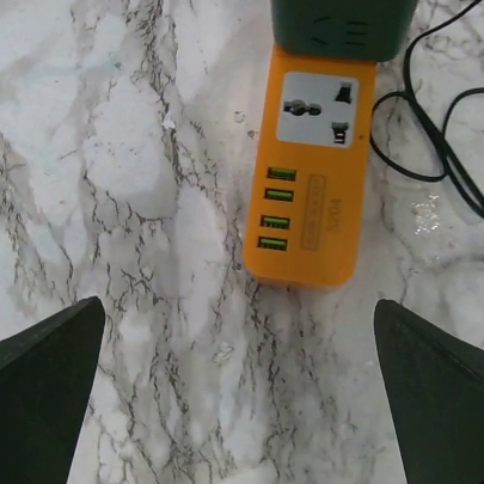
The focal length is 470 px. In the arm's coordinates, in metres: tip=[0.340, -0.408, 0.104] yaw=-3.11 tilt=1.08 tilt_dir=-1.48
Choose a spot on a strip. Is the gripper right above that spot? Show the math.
Strip: at (310, 181)
Where the gripper would land: (263, 324)
Offset right in the image ≈ 0.024 m
Offset up in the image ≈ 0.060 m
Image right, in the arm's axes = (cos(yaw), sin(yaw)) = (cos(-3.11), sin(-3.11)) = (-1.000, -0.032)
Image up, in the arm's axes = (-sin(yaw), cos(yaw)) = (0.032, -1.000)
Move = offset right × image right + offset up × image up = 0.024 × (-1.000, -0.032) + 0.060 × (0.032, -1.000) = (-0.022, -0.061) m
New position = tip + move = (0.340, -0.408) + (-0.022, -0.061) = (0.318, -0.469) m
Distance to move = √((-0.022)² + (-0.061)²) = 0.065 m
Lined up (within 0.02 m)? 0.065 ≥ 0.02, so no
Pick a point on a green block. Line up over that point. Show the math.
Green block: at (349, 0)
Where the gripper would land: (263, 324)
Offset right in the image ≈ 0.040 m
Offset up in the image ≈ 0.115 m
Image right, in the arm's axes = (cos(yaw), sin(yaw)) = (cos(-3.11), sin(-3.11)) = (-1.000, -0.032)
Image up, in the arm's axes = (-sin(yaw), cos(yaw)) = (0.032, -1.000)
Move = offset right × image right + offset up × image up = 0.040 × (-1.000, -0.032) + 0.115 × (0.032, -1.000) = (-0.036, -0.116) m
New position = tip + move = (0.340, -0.408) + (-0.036, -0.116) = (0.304, -0.524) m
Distance to move = √((-0.036)² + (-0.116)²) = 0.121 m
Lined up before moving (within 0.02 m)? 0.121 ≥ 0.02, so no
